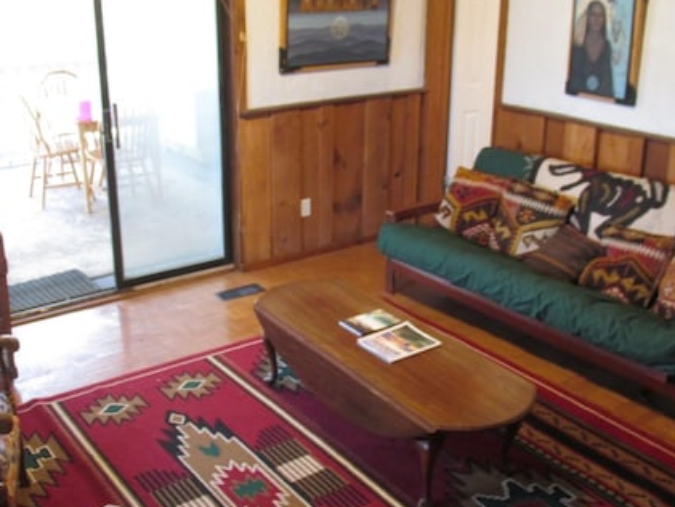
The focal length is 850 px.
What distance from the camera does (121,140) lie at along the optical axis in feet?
16.0

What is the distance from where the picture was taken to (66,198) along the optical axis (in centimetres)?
667

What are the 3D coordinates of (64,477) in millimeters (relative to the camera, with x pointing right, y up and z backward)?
(-1076, -883, -3318)

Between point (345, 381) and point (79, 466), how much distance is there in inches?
44.5

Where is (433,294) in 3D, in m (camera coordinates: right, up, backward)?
(0.58, -0.24, -5.09)

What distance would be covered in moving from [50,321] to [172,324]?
0.70 metres

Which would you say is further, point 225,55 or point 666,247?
point 225,55

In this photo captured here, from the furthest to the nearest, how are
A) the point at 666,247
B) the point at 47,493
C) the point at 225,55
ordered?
the point at 225,55 > the point at 666,247 > the point at 47,493

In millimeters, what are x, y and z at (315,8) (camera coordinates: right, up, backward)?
(-138, 1495, -5158)

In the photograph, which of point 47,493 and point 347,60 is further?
point 347,60

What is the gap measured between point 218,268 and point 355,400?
2.34 m

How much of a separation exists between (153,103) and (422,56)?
6.26ft

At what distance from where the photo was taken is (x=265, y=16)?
16.4ft

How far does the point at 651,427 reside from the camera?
372 cm

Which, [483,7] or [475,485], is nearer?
[475,485]

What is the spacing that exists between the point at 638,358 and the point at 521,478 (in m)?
0.81

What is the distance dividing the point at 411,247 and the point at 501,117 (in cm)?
119

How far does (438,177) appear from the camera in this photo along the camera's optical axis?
6047 mm

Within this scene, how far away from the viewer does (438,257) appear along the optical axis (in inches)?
182

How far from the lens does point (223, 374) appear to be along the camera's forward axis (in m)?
4.11

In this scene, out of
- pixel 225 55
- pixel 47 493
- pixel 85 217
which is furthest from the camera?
pixel 85 217

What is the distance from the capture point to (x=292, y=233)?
18.2 feet

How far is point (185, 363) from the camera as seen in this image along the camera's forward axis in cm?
421
